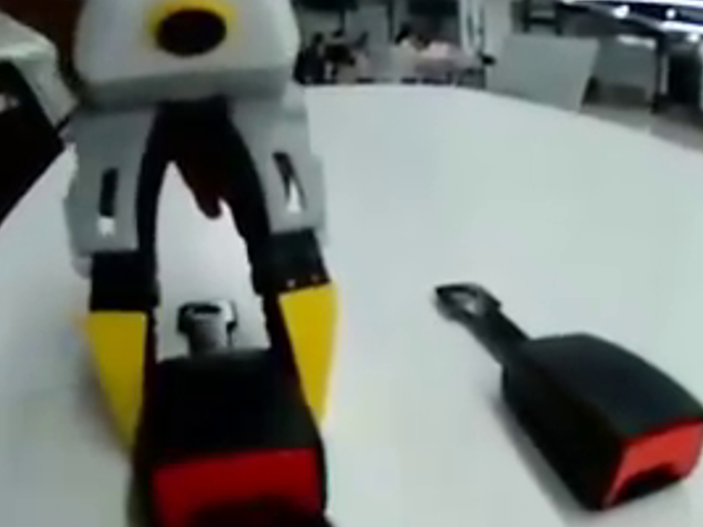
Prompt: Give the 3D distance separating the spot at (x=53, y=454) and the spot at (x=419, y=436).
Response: Roughly 13.0 centimeters in a straight line.

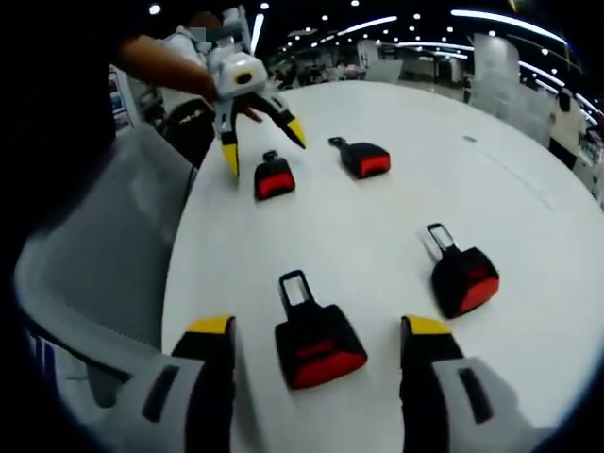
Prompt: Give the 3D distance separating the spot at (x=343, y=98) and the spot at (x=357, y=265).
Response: Roughly 78.9 centimeters in a straight line.

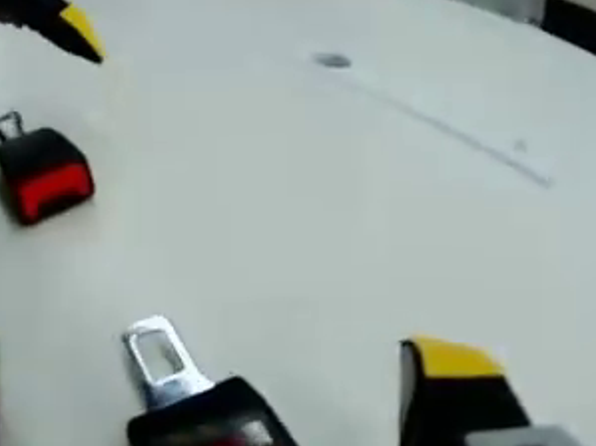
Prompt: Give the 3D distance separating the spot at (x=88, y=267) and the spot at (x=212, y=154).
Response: Roughly 12.1 centimeters in a straight line.

